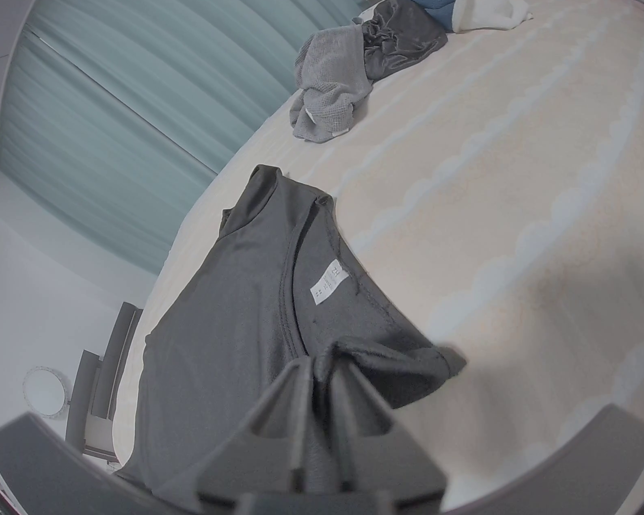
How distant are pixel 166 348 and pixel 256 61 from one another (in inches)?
59.59

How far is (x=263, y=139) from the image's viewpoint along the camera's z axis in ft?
2.175

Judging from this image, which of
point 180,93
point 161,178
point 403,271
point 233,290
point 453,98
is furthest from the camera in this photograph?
point 161,178

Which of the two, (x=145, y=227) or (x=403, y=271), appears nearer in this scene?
(x=403, y=271)

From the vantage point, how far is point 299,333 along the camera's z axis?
146mm

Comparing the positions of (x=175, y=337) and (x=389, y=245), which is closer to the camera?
(x=389, y=245)

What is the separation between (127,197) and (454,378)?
227.8cm

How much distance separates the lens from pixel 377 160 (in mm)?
185

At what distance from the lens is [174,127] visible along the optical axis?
43.76 inches

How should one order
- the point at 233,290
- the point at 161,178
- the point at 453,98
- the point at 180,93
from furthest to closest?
the point at 161,178, the point at 180,93, the point at 233,290, the point at 453,98

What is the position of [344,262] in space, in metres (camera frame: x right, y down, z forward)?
(0.016, 0.004, 0.149)

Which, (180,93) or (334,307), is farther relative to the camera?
(180,93)

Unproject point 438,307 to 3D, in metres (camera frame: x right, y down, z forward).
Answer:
(0.059, 0.026, 0.098)

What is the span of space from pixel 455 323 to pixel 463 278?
0.023 meters

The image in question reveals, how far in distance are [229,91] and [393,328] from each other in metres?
1.572

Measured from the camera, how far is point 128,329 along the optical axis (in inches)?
61.73

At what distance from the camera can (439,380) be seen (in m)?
0.078

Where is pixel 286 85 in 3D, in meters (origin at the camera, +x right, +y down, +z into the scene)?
(-0.219, -1.108, 1.096)

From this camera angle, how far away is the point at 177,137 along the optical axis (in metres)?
1.169

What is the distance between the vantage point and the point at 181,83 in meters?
0.915

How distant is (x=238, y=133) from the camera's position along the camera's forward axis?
1.259 m

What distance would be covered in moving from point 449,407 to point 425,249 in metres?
0.083

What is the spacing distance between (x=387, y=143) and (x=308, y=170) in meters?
0.117
